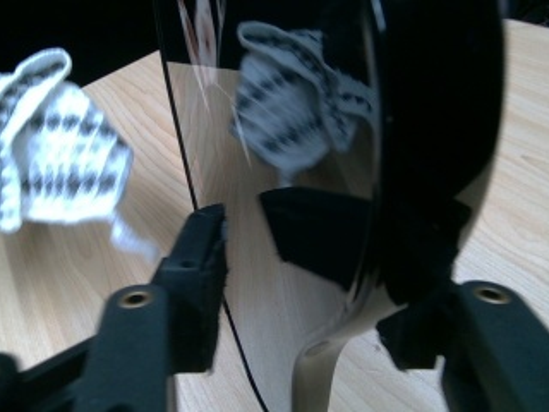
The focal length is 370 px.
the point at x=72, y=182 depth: 21 centimeters
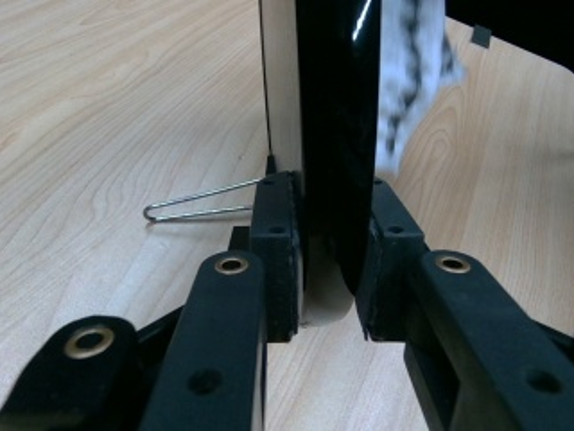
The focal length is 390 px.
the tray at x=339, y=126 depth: 7 centimeters
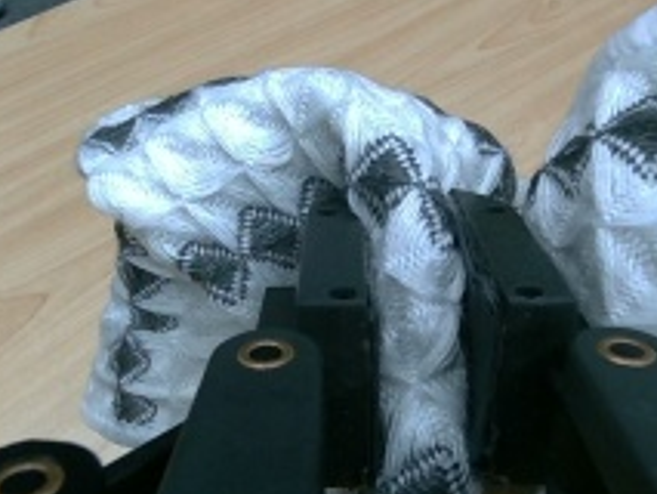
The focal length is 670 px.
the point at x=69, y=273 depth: 28 centimeters
